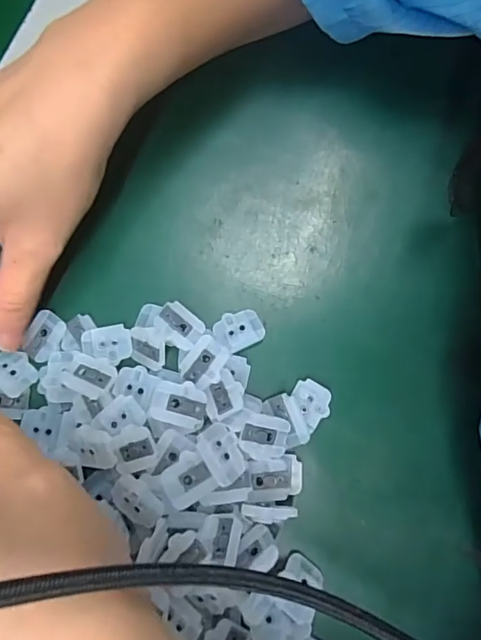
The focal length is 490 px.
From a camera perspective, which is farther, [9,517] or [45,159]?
[45,159]

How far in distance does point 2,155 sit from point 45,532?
0.12m

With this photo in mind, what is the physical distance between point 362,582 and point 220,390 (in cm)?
9.5

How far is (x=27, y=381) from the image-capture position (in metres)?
0.22

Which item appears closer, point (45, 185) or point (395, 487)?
point (45, 185)

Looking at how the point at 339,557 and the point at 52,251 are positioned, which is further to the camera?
the point at 339,557

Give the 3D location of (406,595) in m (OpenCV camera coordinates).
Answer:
(0.065, 0.107, 0.218)

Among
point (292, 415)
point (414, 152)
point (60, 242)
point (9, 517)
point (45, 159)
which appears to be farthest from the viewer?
point (414, 152)

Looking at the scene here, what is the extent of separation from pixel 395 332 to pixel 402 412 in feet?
0.12

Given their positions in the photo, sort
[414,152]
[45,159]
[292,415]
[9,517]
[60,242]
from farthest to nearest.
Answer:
[414,152] > [292,415] > [60,242] > [45,159] > [9,517]

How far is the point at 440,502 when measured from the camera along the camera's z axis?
0.749 ft

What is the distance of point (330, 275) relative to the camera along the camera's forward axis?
9.88 inches

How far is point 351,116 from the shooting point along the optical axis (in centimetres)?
25.5

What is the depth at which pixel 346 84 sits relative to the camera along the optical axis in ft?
0.82

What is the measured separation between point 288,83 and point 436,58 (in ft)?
0.24

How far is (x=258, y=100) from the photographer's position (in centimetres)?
25.2

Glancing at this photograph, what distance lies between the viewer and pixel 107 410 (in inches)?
8.20

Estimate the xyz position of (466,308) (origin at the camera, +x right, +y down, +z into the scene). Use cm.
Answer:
(10.4, -0.7, 23.7)

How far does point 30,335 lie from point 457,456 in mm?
196

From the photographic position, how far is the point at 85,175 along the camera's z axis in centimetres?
17.9

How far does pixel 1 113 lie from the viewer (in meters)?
0.16

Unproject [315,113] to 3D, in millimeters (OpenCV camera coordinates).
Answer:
(40, -112, 256)
